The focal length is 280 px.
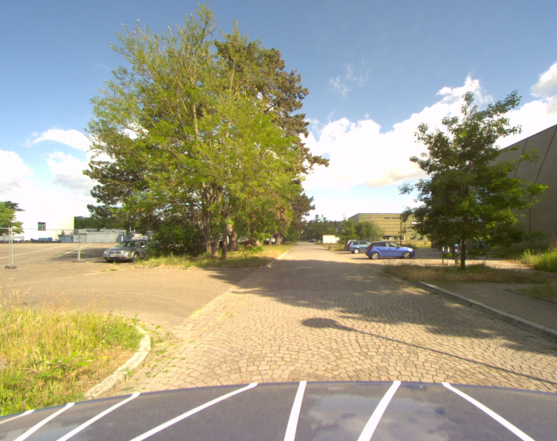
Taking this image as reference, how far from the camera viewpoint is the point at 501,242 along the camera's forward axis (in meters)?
9.84

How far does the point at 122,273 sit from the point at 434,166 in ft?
51.3

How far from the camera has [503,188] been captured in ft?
32.0

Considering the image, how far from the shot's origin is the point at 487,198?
11244mm

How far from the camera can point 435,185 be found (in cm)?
1088

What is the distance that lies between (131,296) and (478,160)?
43.1ft

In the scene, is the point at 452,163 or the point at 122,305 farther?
the point at 452,163

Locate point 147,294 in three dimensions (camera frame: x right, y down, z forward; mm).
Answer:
(-3903, 2234, 8599)

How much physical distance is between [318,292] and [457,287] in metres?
4.60

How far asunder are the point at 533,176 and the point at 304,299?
2553 centimetres

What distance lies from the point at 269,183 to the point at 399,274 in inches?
319

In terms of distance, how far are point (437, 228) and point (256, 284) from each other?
8081 mm

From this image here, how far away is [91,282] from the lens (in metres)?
11.1

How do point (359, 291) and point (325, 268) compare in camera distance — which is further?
point (325, 268)

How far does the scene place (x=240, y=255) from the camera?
21.8 metres

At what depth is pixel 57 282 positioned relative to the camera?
11080 mm

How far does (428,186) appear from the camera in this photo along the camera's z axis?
11869 millimetres

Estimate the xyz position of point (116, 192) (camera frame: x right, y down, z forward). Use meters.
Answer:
(-11.37, -1.92, 21.12)

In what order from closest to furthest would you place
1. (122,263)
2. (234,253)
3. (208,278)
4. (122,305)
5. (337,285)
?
(122,305), (337,285), (208,278), (122,263), (234,253)

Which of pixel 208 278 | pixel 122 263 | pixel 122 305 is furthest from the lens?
pixel 122 263

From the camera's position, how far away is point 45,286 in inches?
403

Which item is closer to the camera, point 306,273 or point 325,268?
point 306,273

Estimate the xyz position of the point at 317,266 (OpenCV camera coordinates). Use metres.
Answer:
(2.45, 2.82, 16.84)
